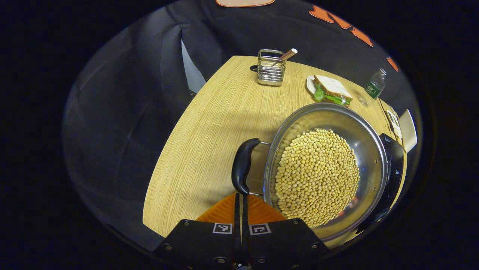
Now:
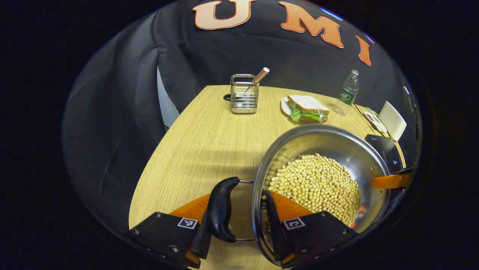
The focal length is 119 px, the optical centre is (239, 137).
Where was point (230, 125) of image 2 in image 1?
[255, 94]
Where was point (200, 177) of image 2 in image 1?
[223, 139]
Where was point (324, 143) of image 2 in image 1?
[339, 123]
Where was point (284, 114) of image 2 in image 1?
[308, 92]
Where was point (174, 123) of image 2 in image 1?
[201, 89]
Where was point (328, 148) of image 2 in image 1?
[341, 129]
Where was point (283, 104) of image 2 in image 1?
[308, 82]
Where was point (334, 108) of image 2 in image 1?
[358, 97]
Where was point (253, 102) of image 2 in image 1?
[279, 76]
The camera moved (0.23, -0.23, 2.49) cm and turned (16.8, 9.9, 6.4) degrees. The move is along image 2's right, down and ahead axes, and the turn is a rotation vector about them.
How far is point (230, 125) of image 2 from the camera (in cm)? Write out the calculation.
Same point in image 1: (255, 94)
Lens distortion: too large to triangulate
Depth ~ 29.6 cm
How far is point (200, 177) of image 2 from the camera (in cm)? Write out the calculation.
Same point in image 1: (223, 139)
Lens distortion: too large to triangulate
Depth ~ 18.7 cm
